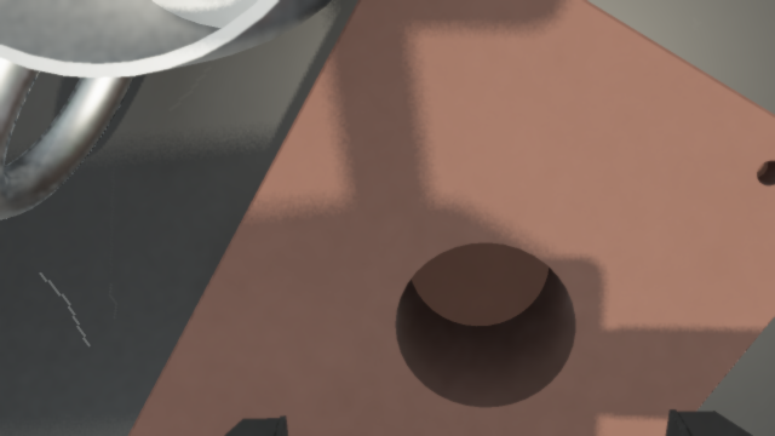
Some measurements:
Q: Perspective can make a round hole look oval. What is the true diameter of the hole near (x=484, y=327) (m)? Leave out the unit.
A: 0.033
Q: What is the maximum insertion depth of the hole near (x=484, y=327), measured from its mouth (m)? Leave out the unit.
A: 0.038
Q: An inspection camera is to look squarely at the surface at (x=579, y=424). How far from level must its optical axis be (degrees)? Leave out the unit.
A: 90
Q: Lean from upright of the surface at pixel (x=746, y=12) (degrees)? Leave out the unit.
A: 90
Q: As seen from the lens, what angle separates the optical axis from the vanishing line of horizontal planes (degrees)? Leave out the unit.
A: 73
